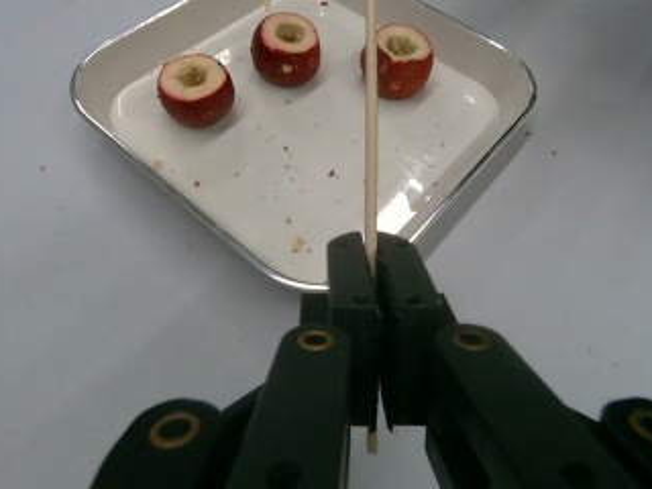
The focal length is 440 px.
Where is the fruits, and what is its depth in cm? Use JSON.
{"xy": [286, 47], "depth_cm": 18.1}
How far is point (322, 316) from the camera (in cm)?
8.2
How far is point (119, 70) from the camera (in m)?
0.188
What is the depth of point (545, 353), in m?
0.148
